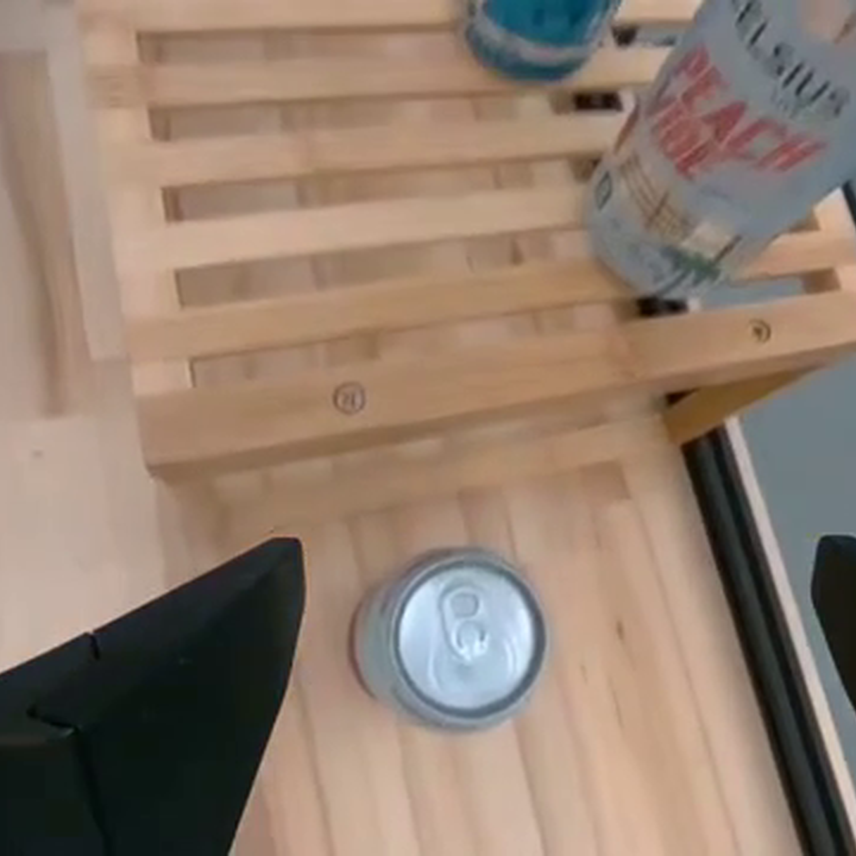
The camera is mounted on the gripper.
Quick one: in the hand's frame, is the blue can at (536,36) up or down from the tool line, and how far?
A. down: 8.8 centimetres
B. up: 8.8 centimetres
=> B
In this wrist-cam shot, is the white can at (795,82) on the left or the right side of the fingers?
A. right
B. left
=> A
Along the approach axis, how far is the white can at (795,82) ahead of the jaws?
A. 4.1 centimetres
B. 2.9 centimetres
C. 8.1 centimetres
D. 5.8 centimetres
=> C
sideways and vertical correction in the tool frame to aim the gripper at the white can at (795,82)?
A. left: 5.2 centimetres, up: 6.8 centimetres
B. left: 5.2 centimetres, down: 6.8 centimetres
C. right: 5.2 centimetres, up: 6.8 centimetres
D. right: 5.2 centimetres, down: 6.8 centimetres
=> C
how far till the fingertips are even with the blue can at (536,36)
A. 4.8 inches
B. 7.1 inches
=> B
